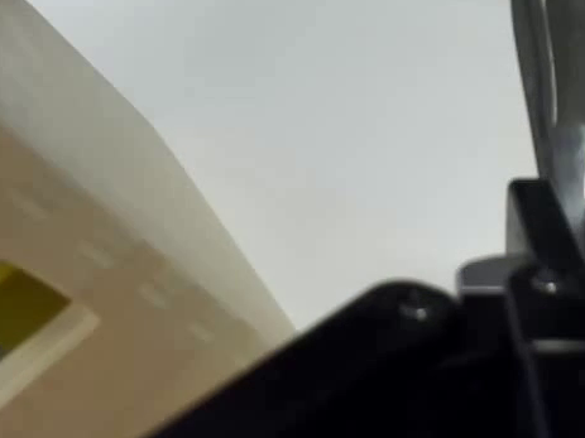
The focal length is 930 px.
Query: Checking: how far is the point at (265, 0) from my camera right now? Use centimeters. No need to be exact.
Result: Its depth is about 35 centimeters.
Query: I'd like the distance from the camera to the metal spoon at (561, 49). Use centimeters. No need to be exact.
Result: I'd say 18 centimeters.
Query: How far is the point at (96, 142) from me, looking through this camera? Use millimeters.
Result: The camera is 212 millimeters from the point at (96, 142).
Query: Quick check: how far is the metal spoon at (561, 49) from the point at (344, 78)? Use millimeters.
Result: Looks like 138 millimeters.
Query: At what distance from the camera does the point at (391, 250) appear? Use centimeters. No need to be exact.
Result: Somewhere near 27 centimeters.
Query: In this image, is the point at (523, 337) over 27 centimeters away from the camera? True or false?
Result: false
